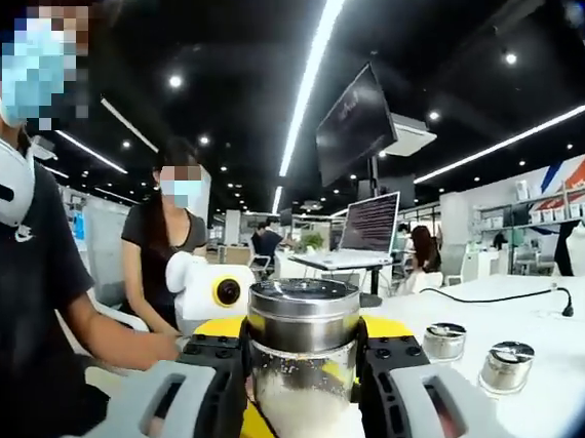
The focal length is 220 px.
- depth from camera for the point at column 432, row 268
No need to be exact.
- about 1.83 metres
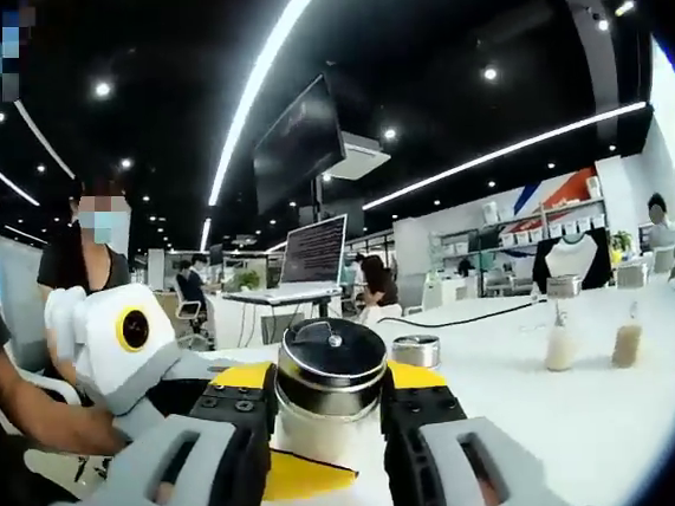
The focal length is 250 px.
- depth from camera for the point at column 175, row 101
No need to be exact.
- about 2.07 metres
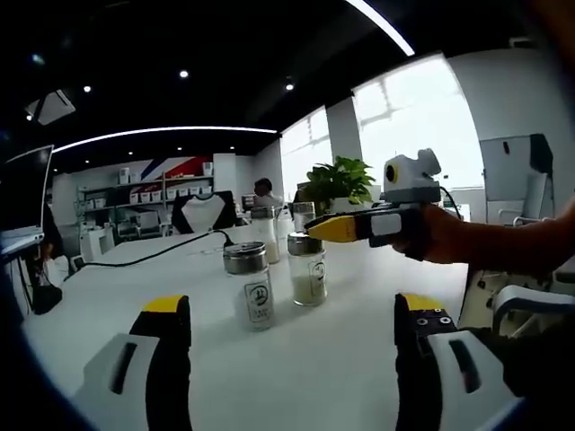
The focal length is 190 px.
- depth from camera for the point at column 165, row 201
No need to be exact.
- about 3.93 metres
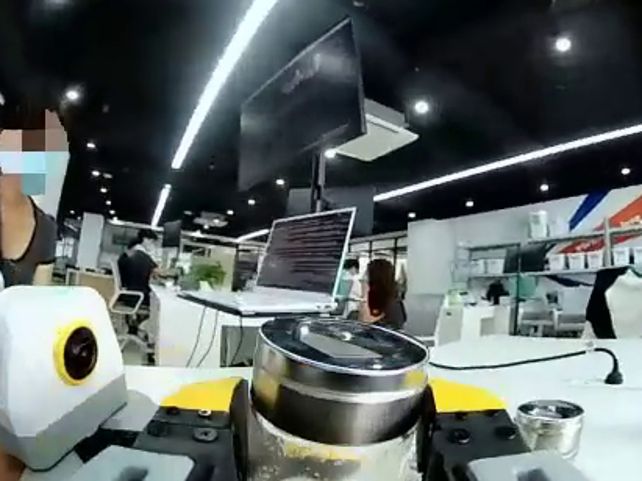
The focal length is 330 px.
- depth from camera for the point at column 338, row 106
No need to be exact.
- about 0.72 metres
